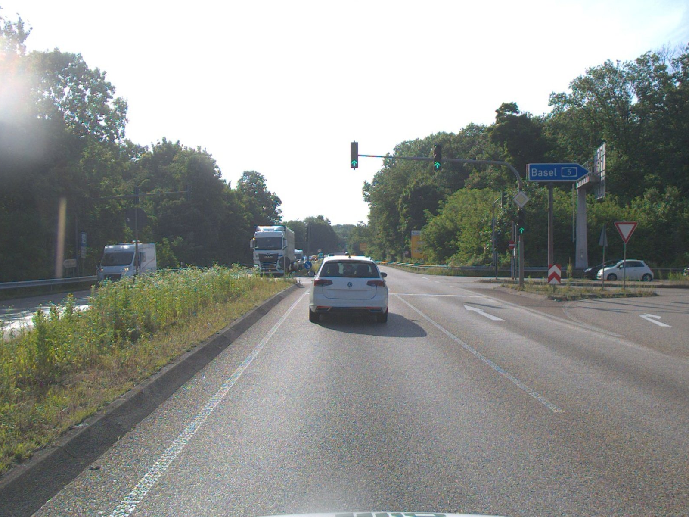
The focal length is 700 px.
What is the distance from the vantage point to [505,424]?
6454 mm

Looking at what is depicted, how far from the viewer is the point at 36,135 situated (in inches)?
1474

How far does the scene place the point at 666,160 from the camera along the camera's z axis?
78.8 m

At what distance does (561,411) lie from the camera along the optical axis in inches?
276

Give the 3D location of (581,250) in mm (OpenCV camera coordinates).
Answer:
(18914, -570, 55123)

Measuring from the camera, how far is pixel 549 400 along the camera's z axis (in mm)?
7564

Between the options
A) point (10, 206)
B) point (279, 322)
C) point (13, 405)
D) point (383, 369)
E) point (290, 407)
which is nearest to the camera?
point (13, 405)

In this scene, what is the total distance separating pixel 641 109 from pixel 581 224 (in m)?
29.6

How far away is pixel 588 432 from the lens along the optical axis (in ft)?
20.0

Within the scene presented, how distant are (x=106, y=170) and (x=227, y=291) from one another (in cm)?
3178

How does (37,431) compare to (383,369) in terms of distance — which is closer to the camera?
(37,431)

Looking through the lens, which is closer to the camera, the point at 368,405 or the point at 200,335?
the point at 368,405

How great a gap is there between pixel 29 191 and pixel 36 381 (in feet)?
109

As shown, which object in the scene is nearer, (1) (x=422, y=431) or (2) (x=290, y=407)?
(1) (x=422, y=431)

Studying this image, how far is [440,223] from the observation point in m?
77.9

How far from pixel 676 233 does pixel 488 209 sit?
54.7ft

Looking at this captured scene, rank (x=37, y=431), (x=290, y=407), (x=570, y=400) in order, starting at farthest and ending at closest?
1. (x=570, y=400)
2. (x=290, y=407)
3. (x=37, y=431)

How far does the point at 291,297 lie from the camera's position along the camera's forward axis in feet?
81.8

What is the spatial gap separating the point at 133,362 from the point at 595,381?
583 cm

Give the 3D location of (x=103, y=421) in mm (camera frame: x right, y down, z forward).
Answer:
(-1980, 1273, 5748)

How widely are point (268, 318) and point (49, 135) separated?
87.8ft

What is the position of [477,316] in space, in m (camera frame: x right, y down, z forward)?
(3.47, 1.43, 18.03)

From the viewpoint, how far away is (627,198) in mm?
71483
